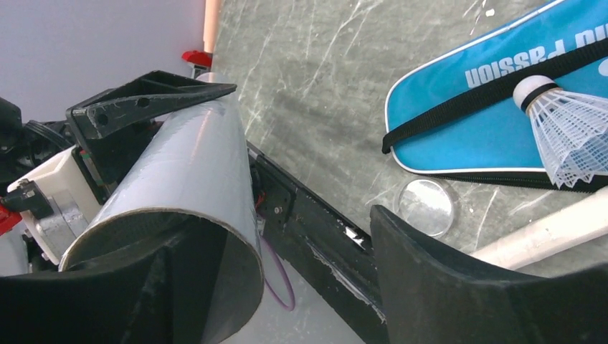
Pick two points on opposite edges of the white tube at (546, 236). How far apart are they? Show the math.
Physical size ≈ 2.6 cm
Edge pixels: (539, 220), (555, 253)
Size in pixels = √((555 - 539)² + (253 - 220)²) = 37 px
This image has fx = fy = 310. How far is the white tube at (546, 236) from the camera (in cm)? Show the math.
Distance from the camera = focal length × physical size / size in pixels = 310 × 2.6 / 37 = 21.8 cm
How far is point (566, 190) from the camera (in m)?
0.231
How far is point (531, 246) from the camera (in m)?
0.231
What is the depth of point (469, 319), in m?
0.057
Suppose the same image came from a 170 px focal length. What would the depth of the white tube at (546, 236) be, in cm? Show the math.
Distance from the camera = focal length × physical size / size in pixels = 170 × 2.6 / 37 = 11.9 cm
